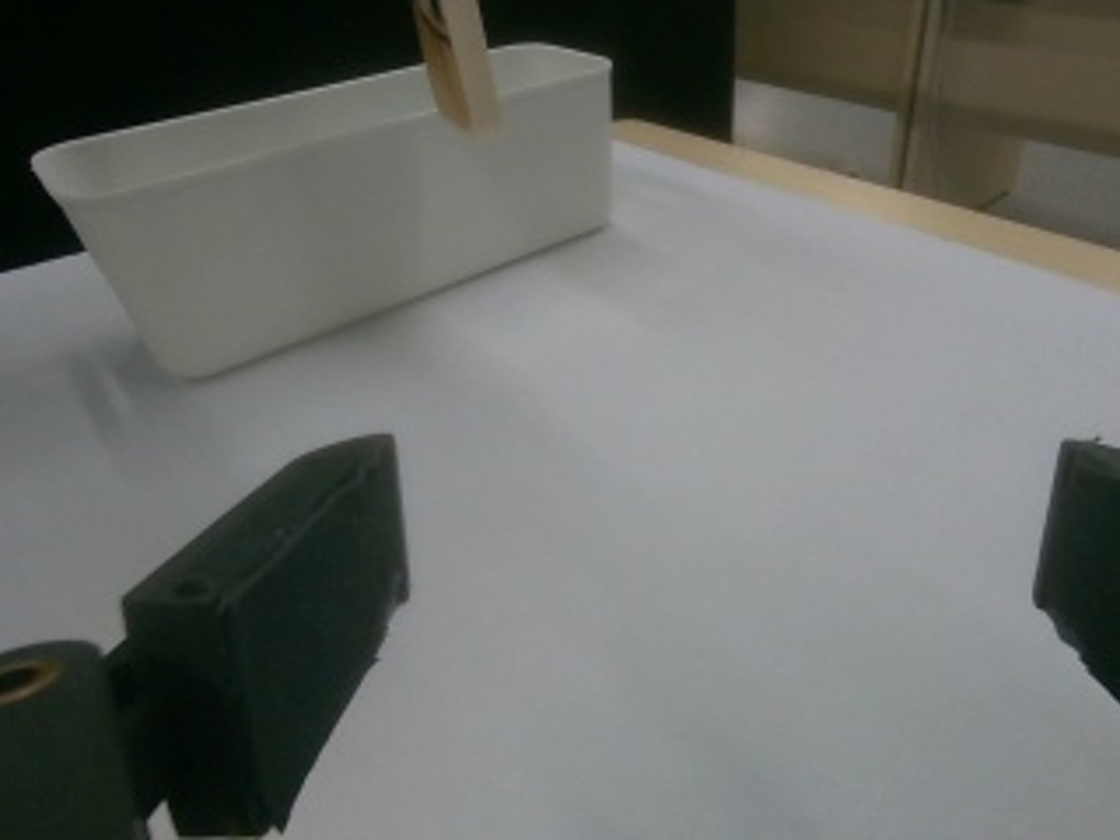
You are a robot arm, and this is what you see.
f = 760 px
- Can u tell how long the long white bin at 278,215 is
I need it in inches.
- It comes to about 10.2 in.
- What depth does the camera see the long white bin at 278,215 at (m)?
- 0.345 m or so.
